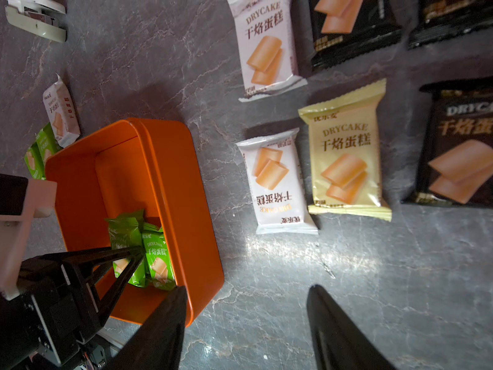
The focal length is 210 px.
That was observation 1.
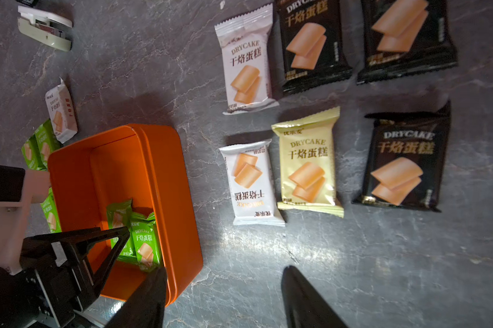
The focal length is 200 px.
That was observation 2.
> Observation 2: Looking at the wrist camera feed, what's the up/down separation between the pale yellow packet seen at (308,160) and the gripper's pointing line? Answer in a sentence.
It's 1.6 cm up.
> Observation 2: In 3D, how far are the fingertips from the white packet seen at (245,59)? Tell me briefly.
Around 17.1 cm to the white packet seen at (245,59).
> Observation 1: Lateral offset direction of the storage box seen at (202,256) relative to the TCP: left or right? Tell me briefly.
The storage box seen at (202,256)? left.
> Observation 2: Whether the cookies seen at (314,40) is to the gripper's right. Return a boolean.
true
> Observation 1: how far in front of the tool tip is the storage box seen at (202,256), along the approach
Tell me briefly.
About 8.8 cm.
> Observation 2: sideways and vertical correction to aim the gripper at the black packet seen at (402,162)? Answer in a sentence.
Go 13.0 cm right and 2.7 cm up.
